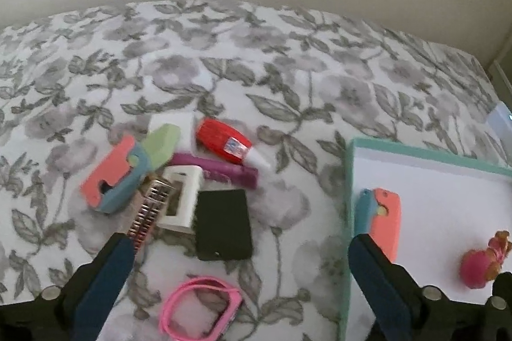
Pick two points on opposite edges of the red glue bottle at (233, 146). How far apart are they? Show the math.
True size ≈ 7.5 cm
Edges: (200, 125), (269, 169)
Size in the image = √((269 − 200)² + (169 − 125)²) = 82 px
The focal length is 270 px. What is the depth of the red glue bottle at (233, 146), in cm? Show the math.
Depth = focal length × true size / size in the image = 270 × 7.5 / 82 = 24.7 cm
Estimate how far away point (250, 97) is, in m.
0.295
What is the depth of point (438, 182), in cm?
24.1
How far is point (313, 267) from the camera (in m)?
0.208
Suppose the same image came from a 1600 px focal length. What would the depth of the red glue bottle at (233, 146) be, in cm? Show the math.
Depth = focal length × true size / size in the image = 1600 × 7.5 / 82 = 146.3 cm
